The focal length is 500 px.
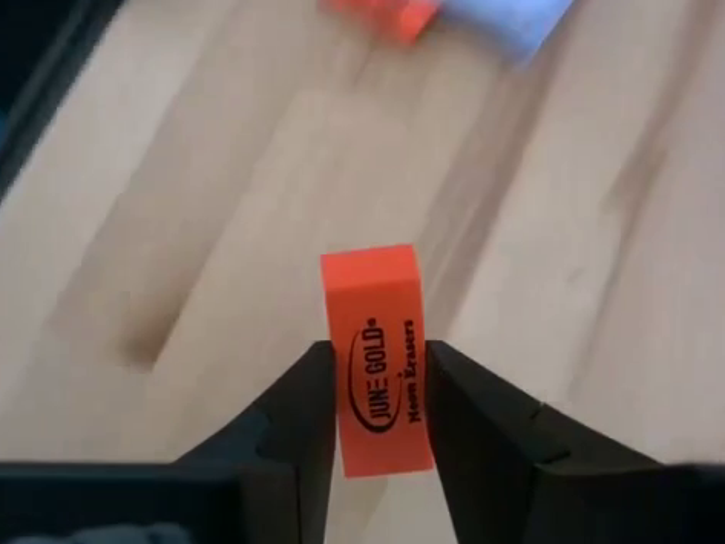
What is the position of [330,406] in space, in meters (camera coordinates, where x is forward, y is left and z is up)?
(0.085, 0.006, -0.023)

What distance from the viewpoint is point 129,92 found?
0.202 metres

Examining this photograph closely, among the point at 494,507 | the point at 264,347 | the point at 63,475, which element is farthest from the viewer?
the point at 264,347

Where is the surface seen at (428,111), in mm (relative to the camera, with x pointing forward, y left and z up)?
(198, -26, 63)

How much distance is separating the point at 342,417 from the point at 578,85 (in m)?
0.165

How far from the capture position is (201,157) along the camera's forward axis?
7.70 inches

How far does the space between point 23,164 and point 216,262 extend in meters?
0.095

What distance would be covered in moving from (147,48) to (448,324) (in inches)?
6.69

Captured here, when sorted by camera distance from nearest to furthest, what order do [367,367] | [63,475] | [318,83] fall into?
[63,475] < [367,367] < [318,83]

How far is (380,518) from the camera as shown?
16.7 centimetres

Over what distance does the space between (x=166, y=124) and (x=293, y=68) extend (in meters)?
0.057

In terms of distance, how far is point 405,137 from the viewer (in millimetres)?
196

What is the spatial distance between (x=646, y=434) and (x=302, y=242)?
0.136m

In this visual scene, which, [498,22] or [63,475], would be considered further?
[498,22]

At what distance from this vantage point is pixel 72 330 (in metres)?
0.181

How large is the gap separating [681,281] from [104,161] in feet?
0.734

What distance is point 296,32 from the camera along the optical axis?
0.679ft

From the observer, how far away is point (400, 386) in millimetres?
106

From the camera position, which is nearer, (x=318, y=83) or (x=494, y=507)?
(x=494, y=507)

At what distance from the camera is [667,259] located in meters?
0.185

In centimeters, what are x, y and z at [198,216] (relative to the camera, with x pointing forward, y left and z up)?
(19.0, 6.4, 2.2)

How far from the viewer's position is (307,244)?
0.615 ft

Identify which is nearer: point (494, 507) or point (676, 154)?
point (494, 507)
